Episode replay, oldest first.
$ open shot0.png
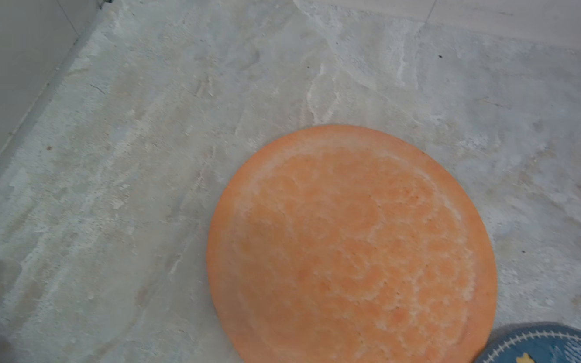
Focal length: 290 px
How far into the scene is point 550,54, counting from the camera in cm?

32.7 centimetres

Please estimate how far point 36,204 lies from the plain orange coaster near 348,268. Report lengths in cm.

23.6 centimetres

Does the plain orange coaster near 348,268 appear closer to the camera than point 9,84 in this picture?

yes

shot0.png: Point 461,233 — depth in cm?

21.8 centimetres

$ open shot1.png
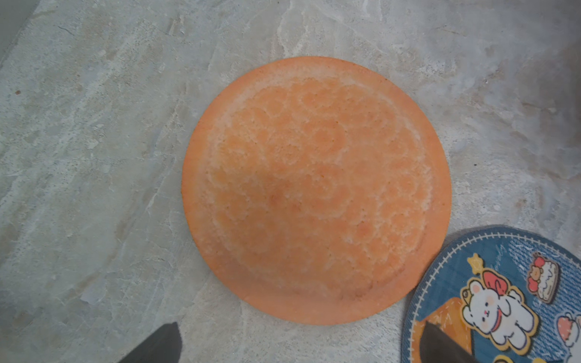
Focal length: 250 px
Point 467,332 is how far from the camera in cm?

16.8 centimetres

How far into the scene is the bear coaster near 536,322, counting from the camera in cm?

17.0 centimetres

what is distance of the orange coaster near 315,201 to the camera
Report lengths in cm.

18.6 centimetres

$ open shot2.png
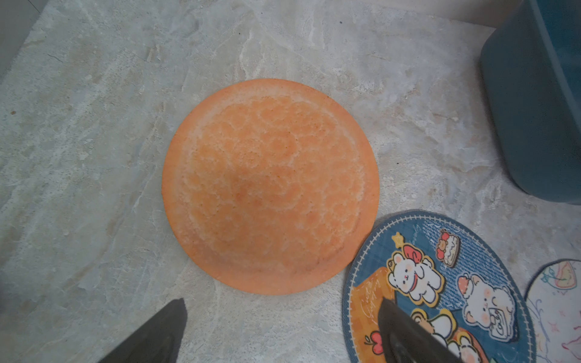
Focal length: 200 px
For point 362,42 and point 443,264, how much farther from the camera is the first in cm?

7.0 centimetres

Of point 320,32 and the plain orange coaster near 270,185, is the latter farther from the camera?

no

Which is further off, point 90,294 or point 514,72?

point 514,72

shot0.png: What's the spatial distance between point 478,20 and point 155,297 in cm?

41.7 centimetres

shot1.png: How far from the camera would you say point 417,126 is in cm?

20.8 centimetres

